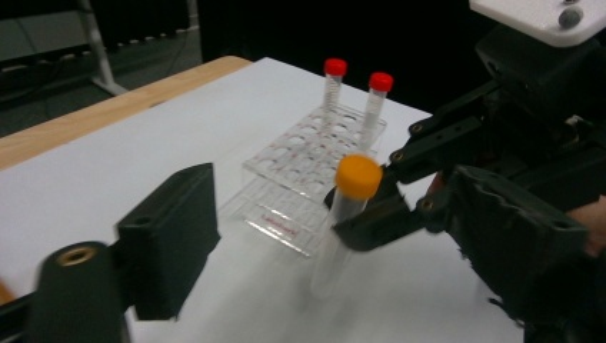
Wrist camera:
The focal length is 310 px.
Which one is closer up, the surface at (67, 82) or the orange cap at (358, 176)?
the orange cap at (358, 176)
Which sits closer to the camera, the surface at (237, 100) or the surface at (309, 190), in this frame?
the surface at (309, 190)
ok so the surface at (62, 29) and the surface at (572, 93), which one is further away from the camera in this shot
the surface at (62, 29)
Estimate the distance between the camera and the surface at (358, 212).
around 15.6 cm
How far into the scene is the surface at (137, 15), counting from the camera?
around 208.1 cm
